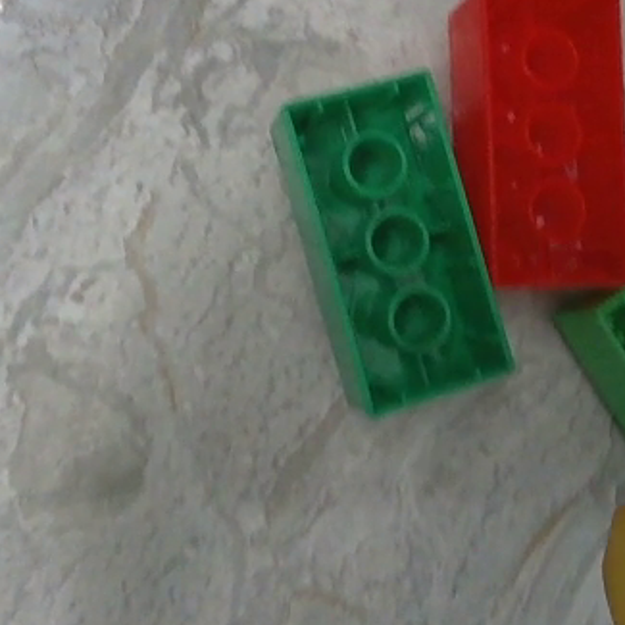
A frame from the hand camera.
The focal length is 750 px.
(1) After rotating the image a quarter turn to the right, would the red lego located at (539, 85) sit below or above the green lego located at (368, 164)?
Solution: Below
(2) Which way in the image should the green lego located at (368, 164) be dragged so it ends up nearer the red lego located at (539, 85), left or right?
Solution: Right
